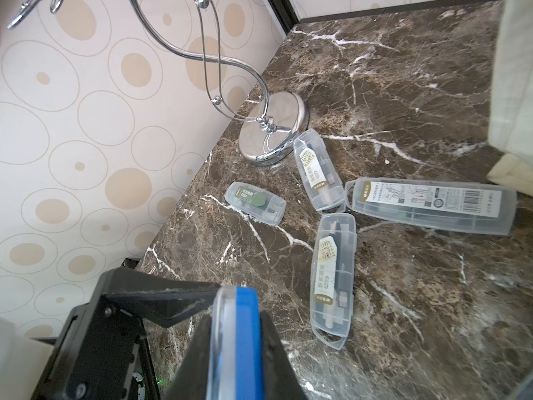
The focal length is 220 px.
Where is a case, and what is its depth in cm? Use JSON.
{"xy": [236, 312], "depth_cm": 7.8}
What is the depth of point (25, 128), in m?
0.404
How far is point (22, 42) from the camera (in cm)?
35.9
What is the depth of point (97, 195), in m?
0.518
